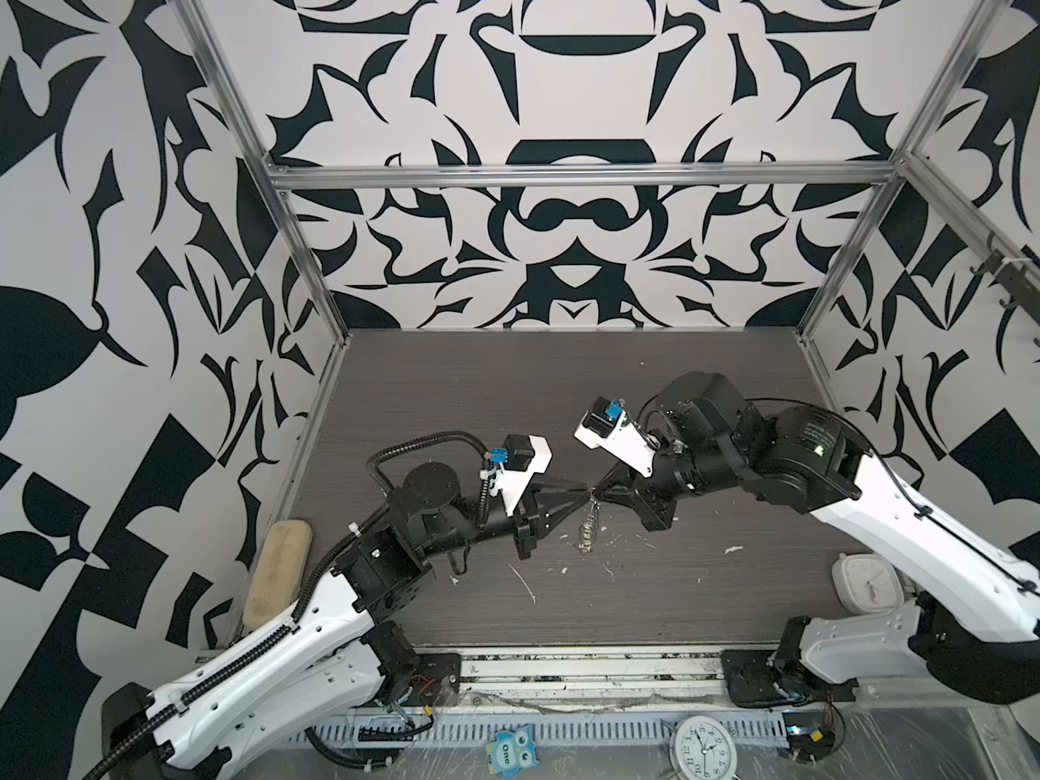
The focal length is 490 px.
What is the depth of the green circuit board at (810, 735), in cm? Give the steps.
Actual size ≈ 6.9 cm
Edges: (785, 740), (834, 730)
Size in the image = √((834 - 785)² + (740 - 730)²) = 50 px
Depth = focal length · actual size / size in the image = 490 · 6.9 / 50 = 67.6 cm
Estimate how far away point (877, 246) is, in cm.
102.2
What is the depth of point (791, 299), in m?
1.200
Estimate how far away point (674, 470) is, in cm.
50.4
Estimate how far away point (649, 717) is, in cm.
72.2
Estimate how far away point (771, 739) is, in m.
0.707
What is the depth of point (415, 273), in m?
1.148
